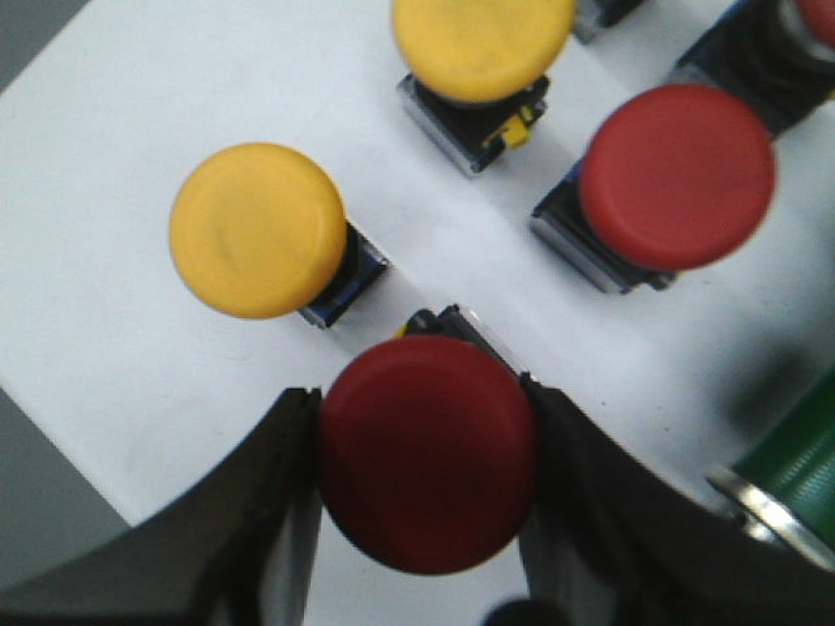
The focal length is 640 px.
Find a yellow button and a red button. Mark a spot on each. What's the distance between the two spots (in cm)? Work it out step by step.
Yellow button: pixel (258, 228), depth ≈ 13.5 cm
Red button: pixel (427, 423), depth ≈ 10.3 cm
Gap across the image ≈ 4.9 cm
Depth gap = 13.5 - 10.3 = 3.2 cm
Total distance = √(gap across the image² + depth gap²) = √(4.9² + 3.2²) = 5.9 cm
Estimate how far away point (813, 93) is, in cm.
16.5
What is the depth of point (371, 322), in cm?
20.8
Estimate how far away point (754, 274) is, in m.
0.20
